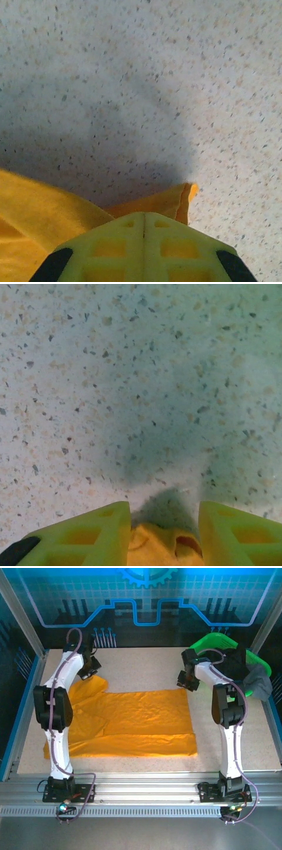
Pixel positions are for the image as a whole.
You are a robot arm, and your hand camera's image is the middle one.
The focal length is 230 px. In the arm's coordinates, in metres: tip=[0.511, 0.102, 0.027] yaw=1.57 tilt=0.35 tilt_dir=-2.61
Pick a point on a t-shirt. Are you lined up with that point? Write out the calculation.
T-shirt: pixel (160, 544)
Spot straight below the gripper: (168, 500)
Gap right in the image ≈ -0.003 m
Gap up in the image ≈ -0.018 m
Image right, in the arm's axes = (cos(yaw), sin(yaw)) = (cos(1.57), sin(1.57)) = (0.001, 1.000)
Image up, in the arm's axes = (-sin(yaw), cos(yaw)) = (-1.000, 0.001)
Move = gap right × image right + gap up × image up = -0.003 × (0.001, 1.000) + (-0.018) × (-1.000, 0.001) = (0.018, -0.003) m
Goal = tip + move = (0.511, 0.102) + (0.018, -0.003) = (0.529, 0.099) m
Distance to move = √(0.018² + (-0.003)²) = 0.018 m
Lined up (within 0.02 m)? 0.018 < 0.02, so yes
